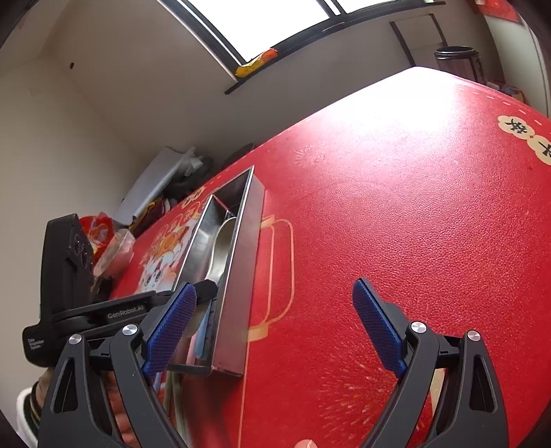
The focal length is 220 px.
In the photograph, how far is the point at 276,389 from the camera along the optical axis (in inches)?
4.79

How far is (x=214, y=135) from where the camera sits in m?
1.210

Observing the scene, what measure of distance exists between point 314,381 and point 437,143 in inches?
9.91

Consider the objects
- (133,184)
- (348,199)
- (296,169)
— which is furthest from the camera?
(133,184)

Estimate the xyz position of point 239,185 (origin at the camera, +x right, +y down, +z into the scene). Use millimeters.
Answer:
(-58, -62, 343)

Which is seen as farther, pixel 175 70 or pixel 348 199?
pixel 175 70

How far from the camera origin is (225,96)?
3.453ft

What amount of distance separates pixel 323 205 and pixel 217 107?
1.146 meters

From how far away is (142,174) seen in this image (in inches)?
43.97

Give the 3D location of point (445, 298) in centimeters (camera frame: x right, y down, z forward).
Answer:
(10.5, 4.5, 9.8)

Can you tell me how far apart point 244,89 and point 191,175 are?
0.553 m

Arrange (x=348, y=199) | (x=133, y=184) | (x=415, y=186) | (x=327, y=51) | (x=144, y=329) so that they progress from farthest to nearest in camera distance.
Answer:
(x=133, y=184) → (x=327, y=51) → (x=348, y=199) → (x=415, y=186) → (x=144, y=329)

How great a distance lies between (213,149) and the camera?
1269 mm

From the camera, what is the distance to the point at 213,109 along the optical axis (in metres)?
1.103

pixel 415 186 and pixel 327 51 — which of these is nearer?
pixel 415 186

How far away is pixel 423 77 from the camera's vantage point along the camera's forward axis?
29.1 cm

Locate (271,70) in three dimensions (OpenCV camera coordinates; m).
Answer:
(-0.015, -0.813, 0.953)

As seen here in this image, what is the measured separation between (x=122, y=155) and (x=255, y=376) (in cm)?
154.9

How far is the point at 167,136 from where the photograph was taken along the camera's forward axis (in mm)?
1208

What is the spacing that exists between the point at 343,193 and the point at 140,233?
974 mm

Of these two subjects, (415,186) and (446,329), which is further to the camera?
(415,186)

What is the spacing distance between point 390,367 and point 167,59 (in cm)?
145.7

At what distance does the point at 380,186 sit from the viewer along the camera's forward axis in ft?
0.645
